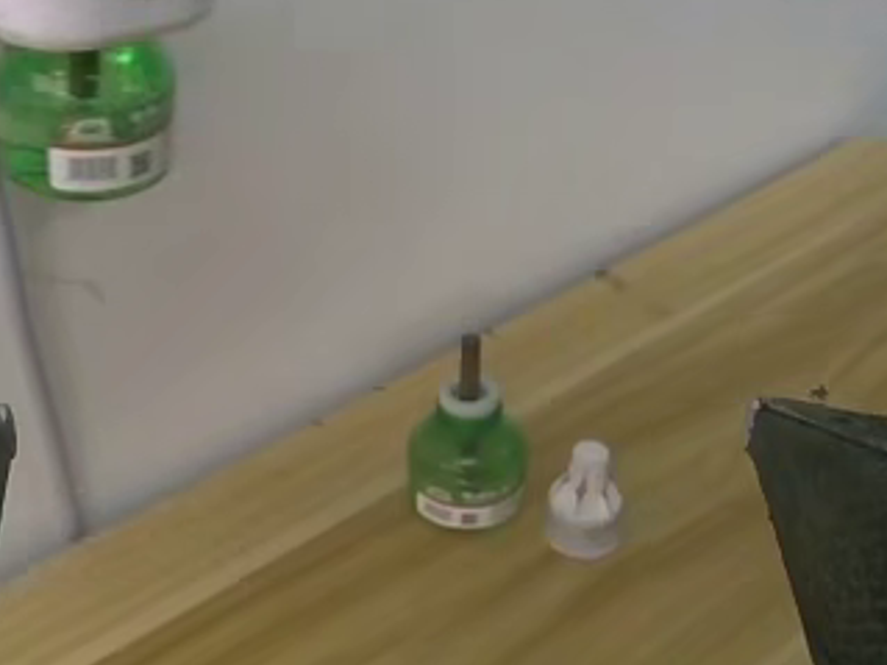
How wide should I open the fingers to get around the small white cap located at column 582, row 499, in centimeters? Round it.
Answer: 3 centimeters.
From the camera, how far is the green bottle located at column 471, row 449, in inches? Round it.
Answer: 16 inches.
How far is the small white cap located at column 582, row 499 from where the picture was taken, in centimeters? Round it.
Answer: 39 centimeters.
